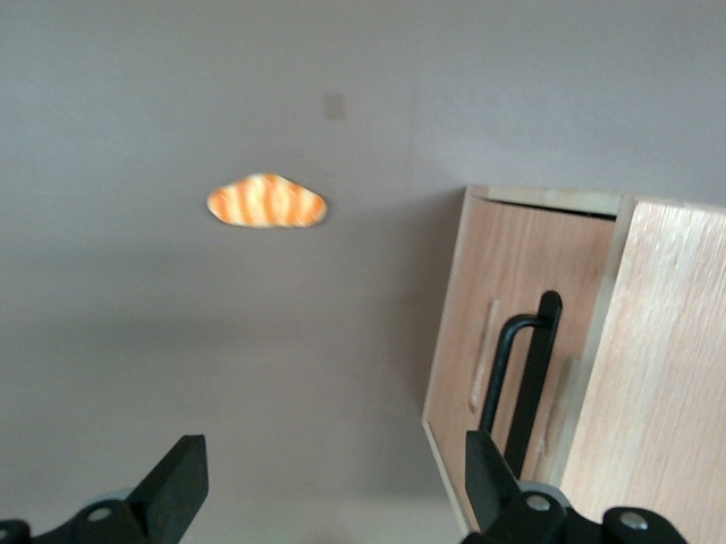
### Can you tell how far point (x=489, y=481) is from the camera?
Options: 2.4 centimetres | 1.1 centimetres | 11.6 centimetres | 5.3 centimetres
11.6 centimetres

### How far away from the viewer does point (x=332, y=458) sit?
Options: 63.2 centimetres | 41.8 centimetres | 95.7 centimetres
63.2 centimetres

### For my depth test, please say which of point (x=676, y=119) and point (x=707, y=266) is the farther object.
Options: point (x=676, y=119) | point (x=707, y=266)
point (x=676, y=119)

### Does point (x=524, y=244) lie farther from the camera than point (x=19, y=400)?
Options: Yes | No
No

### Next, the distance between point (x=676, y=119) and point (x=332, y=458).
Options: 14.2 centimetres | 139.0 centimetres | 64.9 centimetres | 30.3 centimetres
64.9 centimetres

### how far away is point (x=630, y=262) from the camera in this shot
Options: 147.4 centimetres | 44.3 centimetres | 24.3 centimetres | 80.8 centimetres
24.3 centimetres

